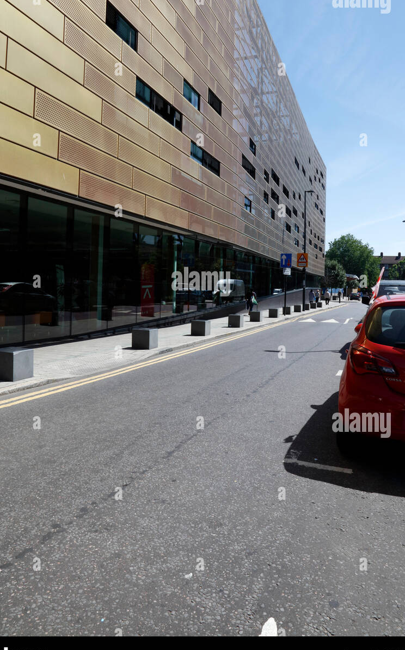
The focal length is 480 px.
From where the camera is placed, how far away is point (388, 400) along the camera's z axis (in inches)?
171

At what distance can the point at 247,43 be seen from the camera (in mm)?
33598

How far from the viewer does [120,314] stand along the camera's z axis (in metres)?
17.9

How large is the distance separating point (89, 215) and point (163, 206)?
16.1 feet

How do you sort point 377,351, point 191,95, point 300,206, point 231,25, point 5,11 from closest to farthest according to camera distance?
1. point 377,351
2. point 5,11
3. point 191,95
4. point 231,25
5. point 300,206

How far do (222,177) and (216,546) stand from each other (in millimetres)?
27015

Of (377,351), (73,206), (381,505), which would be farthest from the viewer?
(73,206)

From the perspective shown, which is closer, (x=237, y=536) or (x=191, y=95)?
(x=237, y=536)

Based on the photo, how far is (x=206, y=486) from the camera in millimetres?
4100

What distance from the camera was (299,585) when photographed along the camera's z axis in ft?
8.97

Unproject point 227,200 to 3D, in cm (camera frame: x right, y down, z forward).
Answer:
(154, -760, 2921)

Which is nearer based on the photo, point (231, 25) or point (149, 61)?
point (149, 61)

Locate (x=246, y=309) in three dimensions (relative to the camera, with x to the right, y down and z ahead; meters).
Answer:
(3.15, -1.15, 34.30)

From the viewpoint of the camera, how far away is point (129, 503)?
3.75 meters

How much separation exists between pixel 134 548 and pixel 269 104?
44.4 metres

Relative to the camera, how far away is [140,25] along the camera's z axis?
17.4 m

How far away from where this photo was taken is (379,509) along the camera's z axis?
12.2 feet

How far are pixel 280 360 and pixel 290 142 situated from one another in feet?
160

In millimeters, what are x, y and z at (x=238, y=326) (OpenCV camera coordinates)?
(1547, 30, 20662)

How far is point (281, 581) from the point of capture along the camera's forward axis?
9.08 feet

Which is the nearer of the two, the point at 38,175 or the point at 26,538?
the point at 26,538

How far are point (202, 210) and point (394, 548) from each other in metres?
22.9
